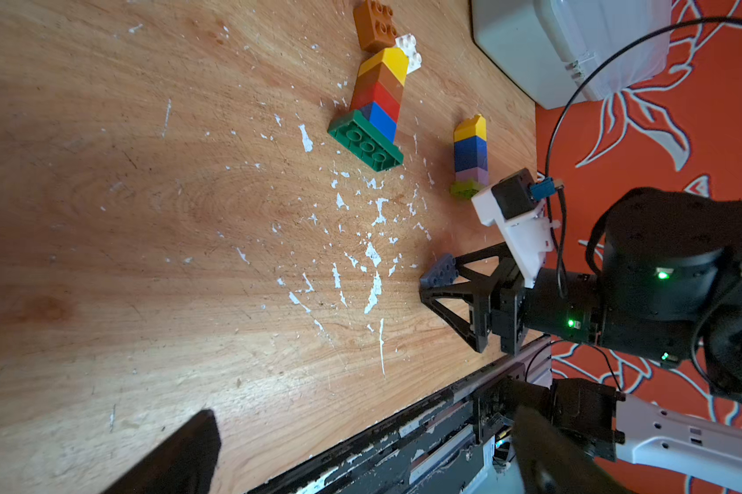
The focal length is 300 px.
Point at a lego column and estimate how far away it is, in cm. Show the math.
Position in the image: (471, 133)
Edge pixels: (454, 155), (487, 157)
Span in pixels = sqrt((487 - 454)**2 + (157 - 155)**2) = 33 px
Physical span ~ 4.1 cm
Depth = focal length * physical span / span in pixels = 300 * 4.1 / 33 = 37.3 cm
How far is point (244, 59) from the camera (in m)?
0.20
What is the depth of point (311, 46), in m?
0.24
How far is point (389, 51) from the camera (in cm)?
26.2
